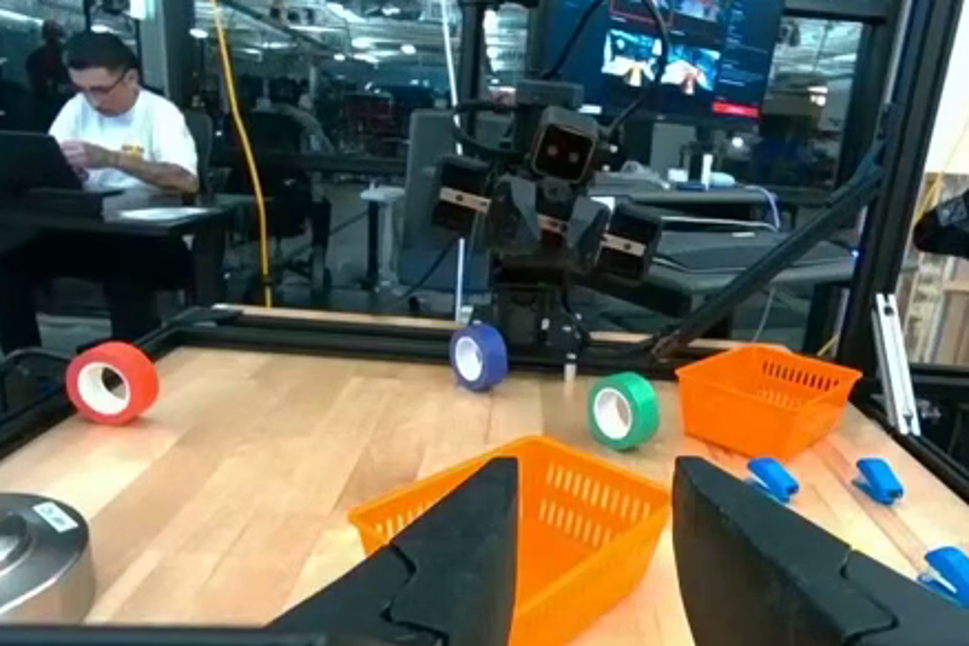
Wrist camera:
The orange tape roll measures 6.9 cm across.
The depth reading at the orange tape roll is 55.8 cm.
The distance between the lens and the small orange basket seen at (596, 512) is 43.4 cm.
